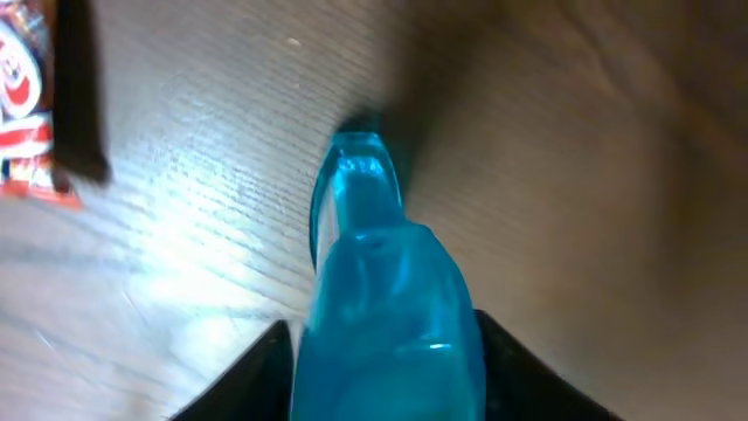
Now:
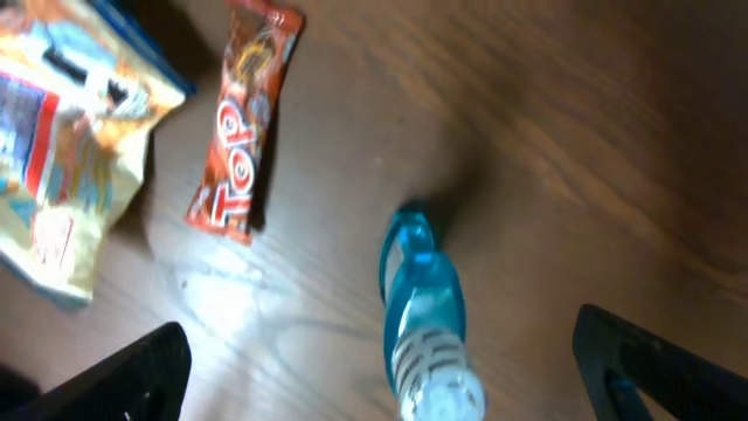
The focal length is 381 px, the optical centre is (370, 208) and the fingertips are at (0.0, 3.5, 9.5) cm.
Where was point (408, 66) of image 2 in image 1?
out of view
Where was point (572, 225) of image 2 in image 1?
[609, 138]
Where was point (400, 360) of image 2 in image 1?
out of view
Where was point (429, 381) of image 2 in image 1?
out of view
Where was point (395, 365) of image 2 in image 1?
out of view
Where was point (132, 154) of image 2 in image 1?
out of view
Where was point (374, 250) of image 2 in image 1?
[303, 195]
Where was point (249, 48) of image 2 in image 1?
out of view
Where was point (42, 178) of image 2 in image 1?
out of view
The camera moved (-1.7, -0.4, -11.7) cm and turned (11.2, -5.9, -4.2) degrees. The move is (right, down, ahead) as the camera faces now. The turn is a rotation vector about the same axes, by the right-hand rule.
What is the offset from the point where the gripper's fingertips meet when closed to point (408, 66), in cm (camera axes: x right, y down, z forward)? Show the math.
In image 1: out of view, so can't triangulate
Depth ≈ 27.8 cm
Right of the camera = (x − centre x) × depth ÷ focal length = (408 − 370) × 27.8 ÷ 381 = 2.8 cm
Down from the camera = (y − centre y) × depth ÷ focal length = (66 − 208) × 27.8 ÷ 381 = -10.4 cm
From the fingertips = (right, down, depth) − fingertips = (2.8, -10.4, 27.8) − (0.0, 3.5, 9.5) = (2.8, -13.9, 18.3) cm
Is that point where the fingertips would close? no
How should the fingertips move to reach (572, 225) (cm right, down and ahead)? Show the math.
In image 1: (609, 138)
Lens distortion: small
Corrected for the turn = (609, 138) rotated by (-11.2, 5.9, 4.2) degrees = (666, 231)
Parallax in x = 666 − 572 = 94 px
Pixels from centre = 666 − 370 = 296 px
Depth = (focal length × move right − pixels from centre × move ahead) ÷ parallax = (381 × (-1.7) − 296 × (-11.7)) ÷ 94 = (-647.7 − (-3463.2)) ÷ 94 = 2815.5 ÷ 94 = 30.0 cm
Right of the camera = (x − centre x) × depth ÷ focal length = (572 − 370) × 30.0 ÷ 381 = 15.9 cm
Down from the camera = (y − centre y) × depth ÷ focal length = (225 − 208) × 30.0 ÷ 381 = 1.3 cm
From the fingertips = (right, down, depth) − fingertips = (15.9, 1.3, 30.0) − (0.0, 3.5, 9.5) = (15.9, -2.2, 20.5) cm
Is that point where the fingertips would close? no
